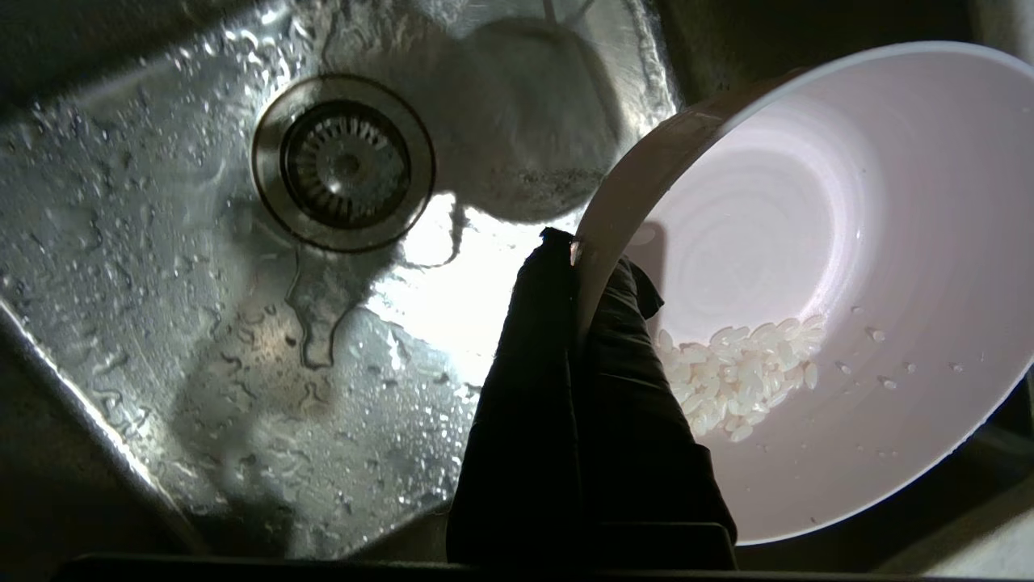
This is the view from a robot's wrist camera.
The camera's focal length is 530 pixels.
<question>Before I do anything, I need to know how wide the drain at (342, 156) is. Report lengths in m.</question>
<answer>Roughly 0.12 m</answer>
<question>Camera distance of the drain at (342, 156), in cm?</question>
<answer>Roughly 36 cm</answer>
